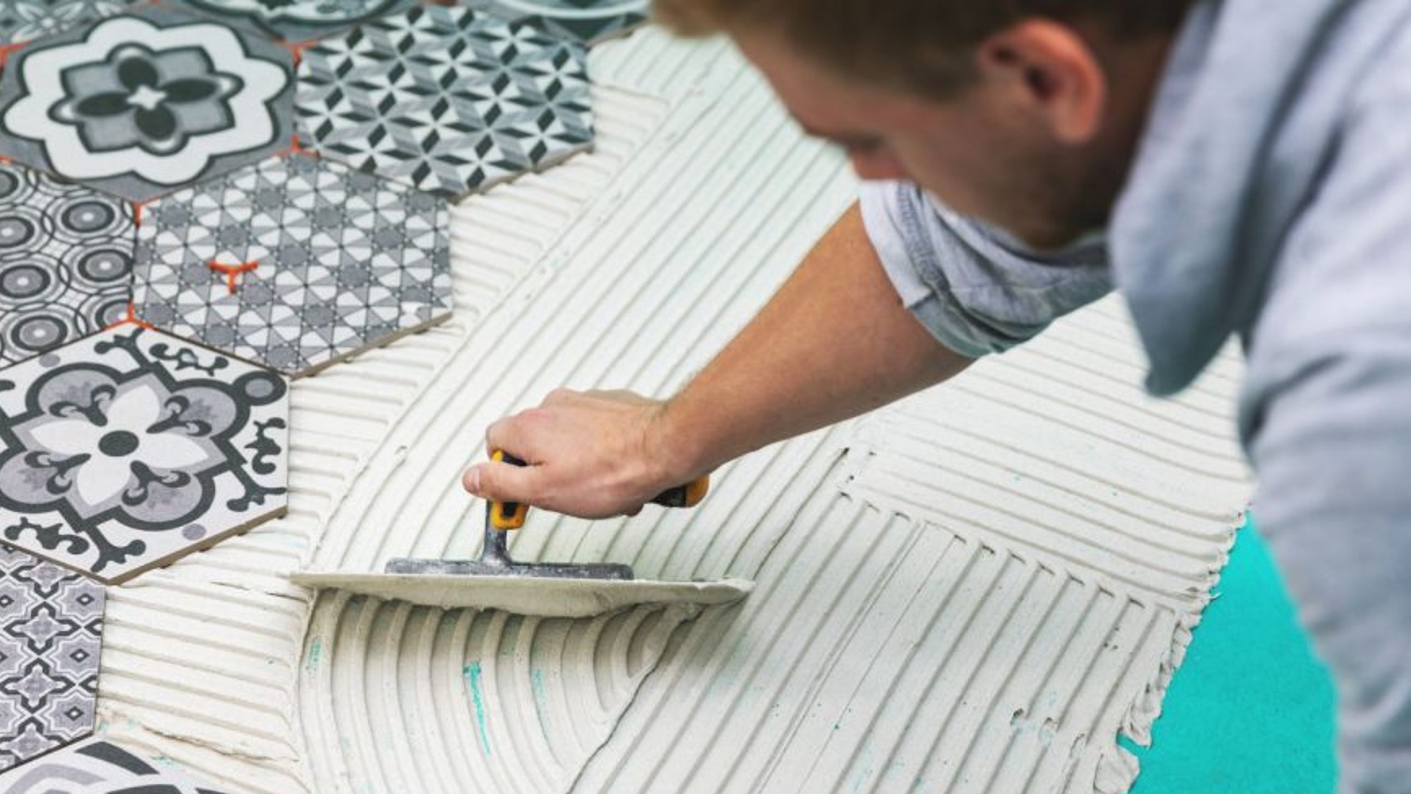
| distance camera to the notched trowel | 149 cm |
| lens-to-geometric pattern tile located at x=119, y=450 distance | 164 cm |
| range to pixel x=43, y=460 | 163 cm |
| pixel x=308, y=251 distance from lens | 178 cm |
